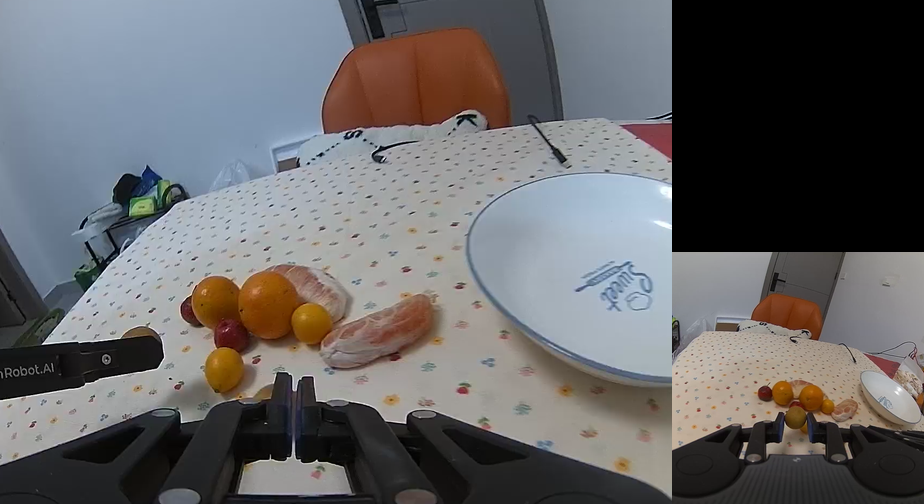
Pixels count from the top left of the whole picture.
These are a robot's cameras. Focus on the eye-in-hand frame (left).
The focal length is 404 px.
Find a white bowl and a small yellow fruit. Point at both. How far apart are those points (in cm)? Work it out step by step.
White bowl: pixel (584, 255), depth ≈ 22.1 cm
Small yellow fruit: pixel (224, 370), depth ≈ 23.1 cm
Offset across the image ≈ 24.6 cm
Depth offset = 23.1 − 22.1 = 1.0 cm
Straight-line distance = √(offset across the image² + depth offset²) = √(24.6² + 1.0²) = 24.6 cm
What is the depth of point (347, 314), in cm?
26.6
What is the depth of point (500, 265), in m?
0.22
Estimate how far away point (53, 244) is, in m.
2.35
